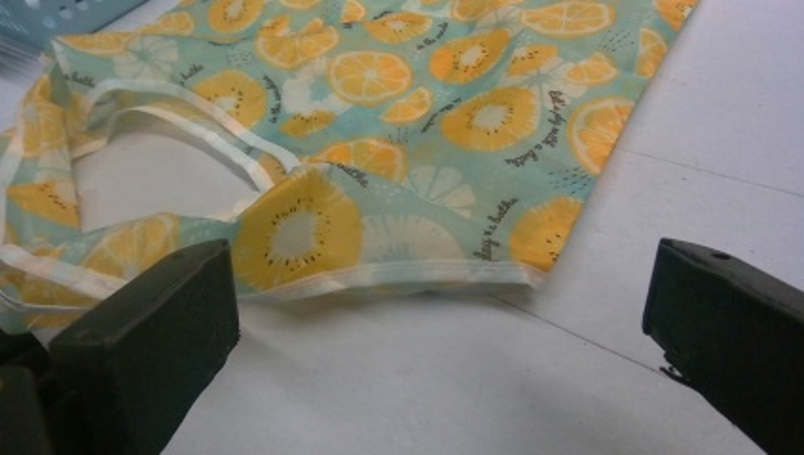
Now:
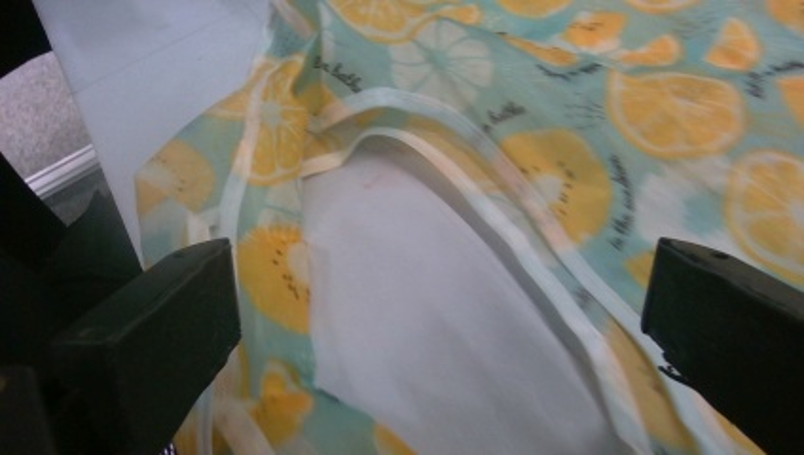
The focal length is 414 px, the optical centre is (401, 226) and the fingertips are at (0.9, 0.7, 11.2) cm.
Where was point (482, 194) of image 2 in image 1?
[190, 122]
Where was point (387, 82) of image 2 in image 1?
[113, 76]
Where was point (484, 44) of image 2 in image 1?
[172, 40]
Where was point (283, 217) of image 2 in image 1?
[54, 174]
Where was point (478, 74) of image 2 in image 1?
[170, 56]
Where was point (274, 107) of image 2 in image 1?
[30, 106]
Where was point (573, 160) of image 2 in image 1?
[240, 84]
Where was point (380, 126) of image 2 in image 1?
[123, 108]
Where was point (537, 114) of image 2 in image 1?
[211, 66]
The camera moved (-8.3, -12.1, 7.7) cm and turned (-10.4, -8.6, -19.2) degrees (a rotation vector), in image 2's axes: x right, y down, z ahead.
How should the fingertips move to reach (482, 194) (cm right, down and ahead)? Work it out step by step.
Same point in image 1: (190, 122)
Lens distortion: small
Corrected for the turn = (190, 122) rotated by (10.4, 8.6, 19.2) degrees = (308, -9)
Shift in y = -9 − 194 = -203 px
Pixels from centre = -9 − 226 = -235 px
Depth = (focal length × move down − pixels from centre × move ahead) ÷ shift = (414 × (-12.1) − (-235) × 7.7) ÷ (-203) = (-5009.4 − (-1809.5)) ÷ (-203) = -3199.9 ÷ (-203) = 15.8 cm
Right of the camera = (x − centre x) × depth ÷ focal length = (482 − 401) × 15.8 ÷ 414 = 3.1 cm
Down from the camera = (y − centre y) × depth ÷ focal length = (194 − 226) × 15.8 ÷ 414 = -1.2 cm
Offset = (right, down, depth) − fingertips = (3.1, -1.2, 15.8) − (0.9, 0.7, 11.2) = (2.2, -1.9, 4.6) cm
Between the fingers? no
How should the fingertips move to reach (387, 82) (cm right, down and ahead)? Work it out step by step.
Same point in image 1: (113, 76)
Lens distortion: small
Corrected for the turn = (113, 76) rotated by (10.4, 8.6, 19.2) degrees = (249, -80)
Shift in y = -80 − 82 = -162 px
Pixels from centre = -80 − 226 = -306 px
Depth = (focal length × move down − pixels from centre × move ahead) ÷ shift = (414 × (-12.1) − (-306) × 7.7) ÷ (-162) = (-5009.4 − (-2356.2)) ÷ (-162) = -2653.2 ÷ (-162) = 16.4 cm
Right of the camera = (x − centre x) × depth ÷ focal length = (387 − 401) × 16.4 ÷ 414 = -0.6 cm
Down from the camera = (y − centre y) × depth ÷ focal length = (82 − 226) × 16.4 ÷ 414 = -5.7 cm
Offset = (right, down, depth) − fingertips = (-0.6, -5.7, 16.4) − (0.9, 0.7, 11.2) = (-1.5, -6.4, 5.2) cm
Between the fingers? no
